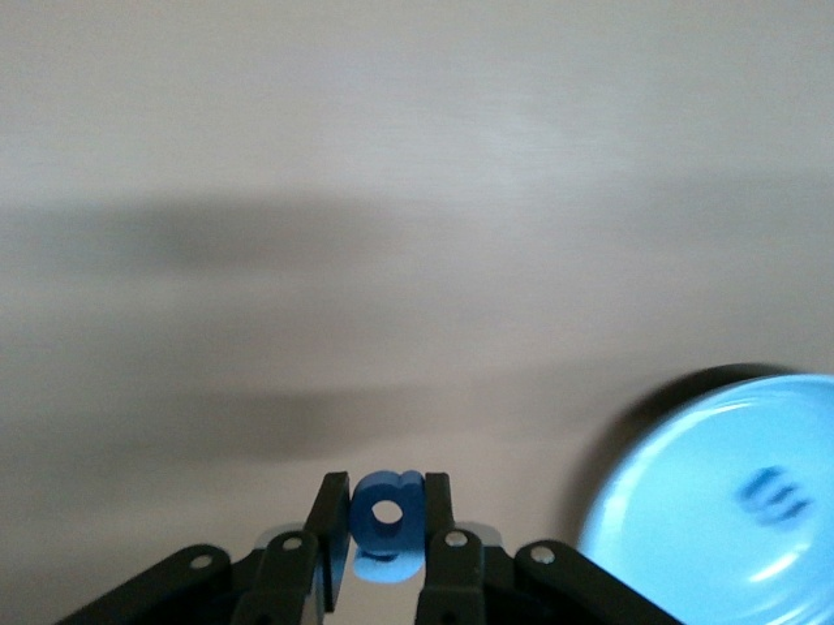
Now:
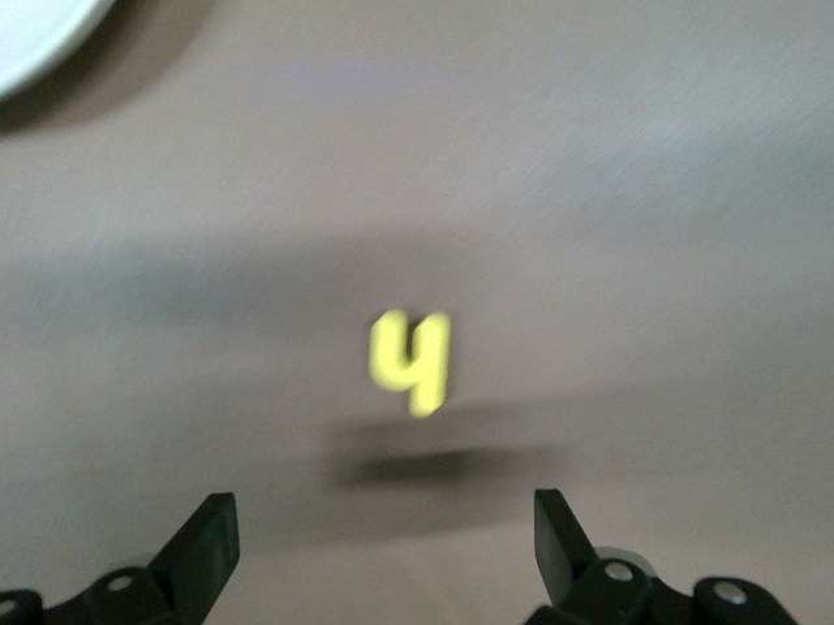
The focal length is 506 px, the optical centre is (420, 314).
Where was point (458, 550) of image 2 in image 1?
out of view
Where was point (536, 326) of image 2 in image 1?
out of view
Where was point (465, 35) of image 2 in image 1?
out of view
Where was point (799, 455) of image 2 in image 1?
[66, 440]
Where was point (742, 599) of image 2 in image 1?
on the gripper
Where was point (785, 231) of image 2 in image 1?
[24, 267]
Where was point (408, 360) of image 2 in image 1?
out of view
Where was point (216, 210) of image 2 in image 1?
out of view
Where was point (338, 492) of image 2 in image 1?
out of view
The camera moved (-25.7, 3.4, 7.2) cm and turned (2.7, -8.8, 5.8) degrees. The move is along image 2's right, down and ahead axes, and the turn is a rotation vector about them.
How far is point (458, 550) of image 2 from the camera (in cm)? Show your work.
Match in image 1: out of view, so can't triangulate
Depth ≈ 18.9 cm
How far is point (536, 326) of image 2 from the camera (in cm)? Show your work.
Match in image 1: out of view, so can't triangulate
Depth ≈ 17.4 cm
